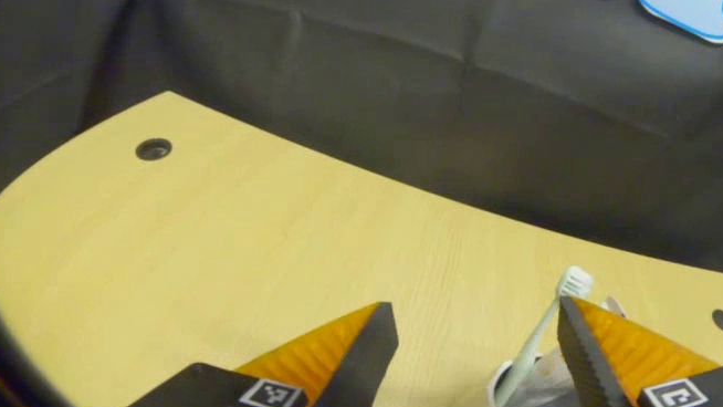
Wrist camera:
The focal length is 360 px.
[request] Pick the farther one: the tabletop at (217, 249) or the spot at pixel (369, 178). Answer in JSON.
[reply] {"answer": "spot at pixel (369, 178)"}
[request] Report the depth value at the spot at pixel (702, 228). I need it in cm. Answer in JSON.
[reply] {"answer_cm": 48.3}
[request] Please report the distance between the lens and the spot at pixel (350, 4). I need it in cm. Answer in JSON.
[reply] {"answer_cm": 56.2}
